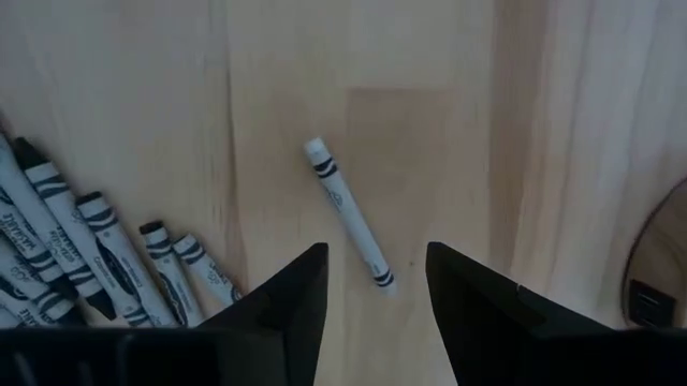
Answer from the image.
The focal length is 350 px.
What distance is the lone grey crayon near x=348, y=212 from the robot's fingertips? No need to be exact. approximately 50 mm
